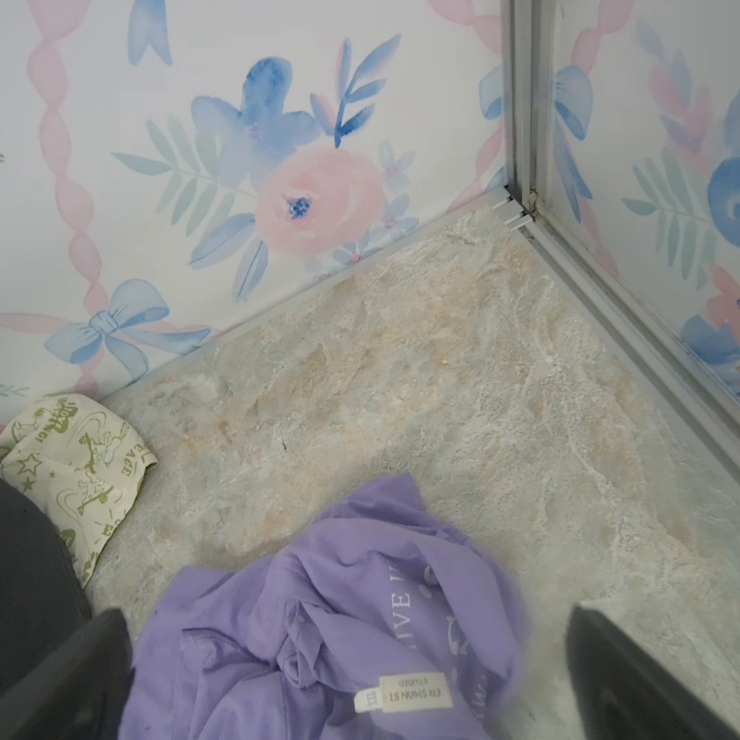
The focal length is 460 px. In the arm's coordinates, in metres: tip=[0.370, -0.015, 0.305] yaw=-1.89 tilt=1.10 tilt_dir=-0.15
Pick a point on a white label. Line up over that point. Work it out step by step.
White label: at (405, 692)
Spot straight below the gripper: (468, 682)
Offset right in the image ≈ -0.032 m
Offset up in the image ≈ -0.005 m
Image right, in the arm's axes = (cos(yaw), sin(yaw)) = (cos(-1.89), sin(-1.89)) = (-0.314, -0.949)
Image up, in the arm's axes = (-sin(yaw), cos(yaw)) = (0.949, -0.314)
Move = offset right × image right + offset up × image up = -0.032 × (-0.314, -0.949) + (-0.005) × (0.949, -0.314) = (0.005, 0.032) m
Target = tip + move = (0.370, -0.015) + (0.005, 0.032) = (0.375, 0.017) m
Length of the move = √(0.005² + 0.032²) = 0.032 m
Lined up to begin with (within 0.02 m)? 0.032 ≥ 0.02, so no
